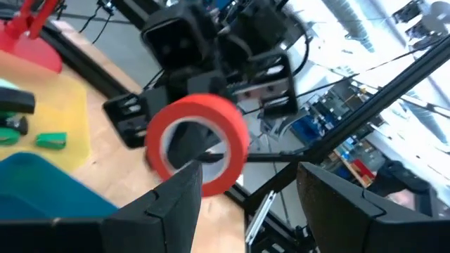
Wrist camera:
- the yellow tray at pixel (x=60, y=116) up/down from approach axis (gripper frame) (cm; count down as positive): 6.0
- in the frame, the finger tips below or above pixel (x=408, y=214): above
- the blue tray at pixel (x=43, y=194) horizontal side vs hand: left
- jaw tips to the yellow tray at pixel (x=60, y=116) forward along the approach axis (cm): 28.4
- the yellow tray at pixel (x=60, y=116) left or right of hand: left
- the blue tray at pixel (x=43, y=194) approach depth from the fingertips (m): 0.140
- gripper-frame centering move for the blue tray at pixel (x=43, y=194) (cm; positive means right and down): -24.1, 11.8
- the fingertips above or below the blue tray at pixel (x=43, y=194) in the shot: above
